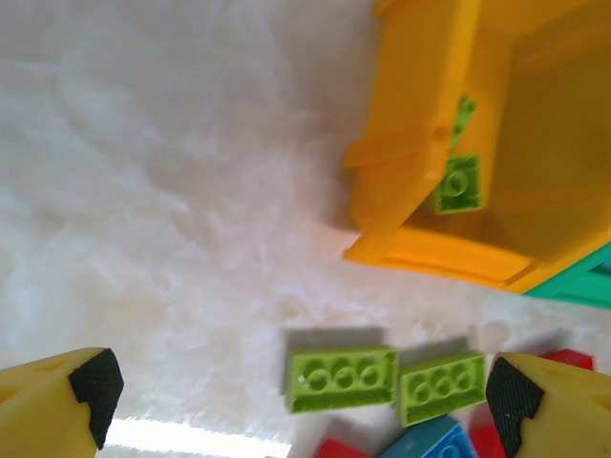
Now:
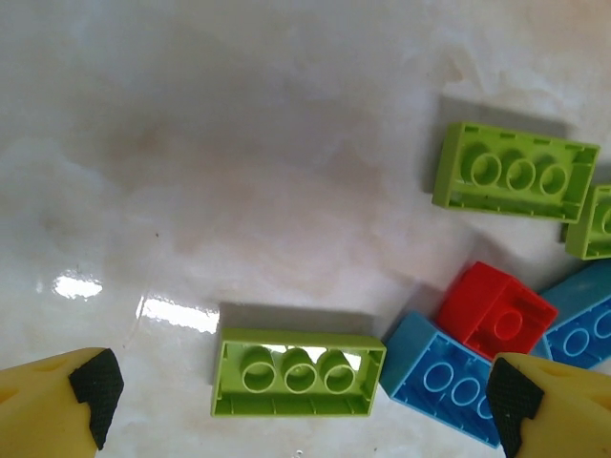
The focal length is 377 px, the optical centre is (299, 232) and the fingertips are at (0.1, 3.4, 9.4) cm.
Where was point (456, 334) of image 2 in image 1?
out of view
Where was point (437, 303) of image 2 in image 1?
out of view
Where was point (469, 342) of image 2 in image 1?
out of view
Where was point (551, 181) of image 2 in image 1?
[371, 375]
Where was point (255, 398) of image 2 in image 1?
out of view
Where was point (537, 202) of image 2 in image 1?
[367, 390]
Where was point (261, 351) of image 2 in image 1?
out of view
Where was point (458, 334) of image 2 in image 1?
out of view
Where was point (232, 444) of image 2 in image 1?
out of view
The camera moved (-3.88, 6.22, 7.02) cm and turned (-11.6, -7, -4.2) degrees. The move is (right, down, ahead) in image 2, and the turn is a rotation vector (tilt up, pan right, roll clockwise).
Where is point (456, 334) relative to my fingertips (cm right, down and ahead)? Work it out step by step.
Same point in image 1: out of view, so can't triangulate
Depth by eye ≈ 14.6 cm
Right of the camera = (x - centre x) × depth / focal length = (456 - 299) × 14.6 / 377 = 6.1 cm
Down from the camera = (y - centre y) × depth / focal length = (334 - 232) × 14.6 / 377 = 4.0 cm
From the fingertips = (right, down, depth) - fingertips = (6.1, 4.0, 14.6) - (0.1, 3.4, 9.4) = (6.0, 0.6, 5.2) cm
Between the fingers? no
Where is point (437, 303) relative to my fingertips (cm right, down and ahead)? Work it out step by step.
Same point in image 1: out of view, so can't triangulate
Depth by eye ≈ 16.3 cm
Right of the camera = (x - centre x) × depth / focal length = (437 - 299) × 16.3 / 377 = 6.0 cm
Down from the camera = (y - centre y) × depth / focal length = (303 - 232) × 16.3 / 377 = 3.1 cm
From the fingertips = (right, down, depth) - fingertips = (6.0, 3.1, 16.3) - (0.1, 3.4, 9.4) = (5.9, -0.3, 6.9) cm
Between the fingers? no
